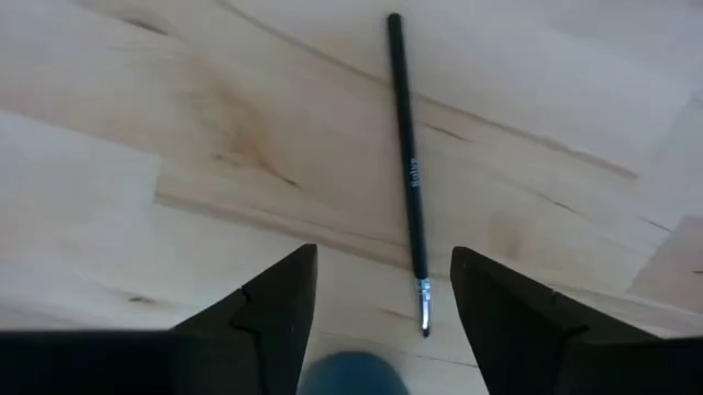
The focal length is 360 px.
> Is the thin dark paintbrush at [409, 165] further left than the gripper is?
nope
> What's the gripper-frame vertical offset between the gripper's line and the thin dark paintbrush at [409, 165]? (in cm) Leave out the unit. Positive means down.
-2.0
> What's the forward offset of the thin dark paintbrush at [409, 165] from the fingertips along the tool axis? (in cm) Leave out the unit.
3.9
